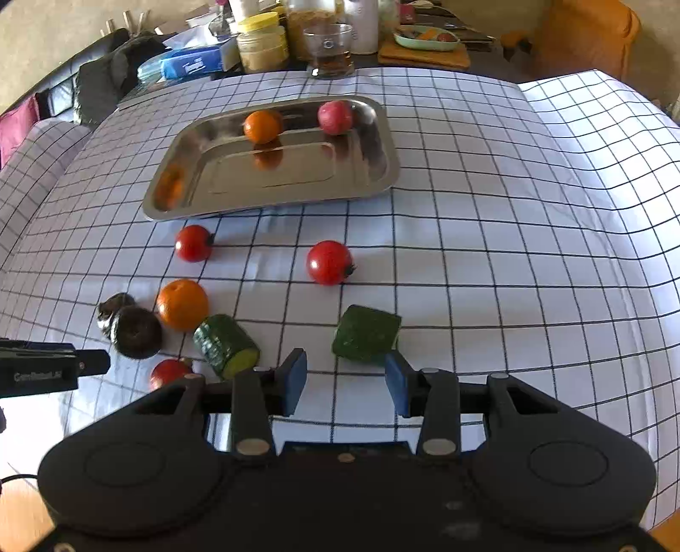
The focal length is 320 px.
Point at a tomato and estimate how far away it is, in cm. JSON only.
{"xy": [329, 262], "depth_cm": 22.7}
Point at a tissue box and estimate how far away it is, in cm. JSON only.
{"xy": [191, 62], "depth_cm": 45.3}
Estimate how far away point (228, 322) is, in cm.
20.2
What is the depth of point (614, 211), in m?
0.28
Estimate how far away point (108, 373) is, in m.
0.21
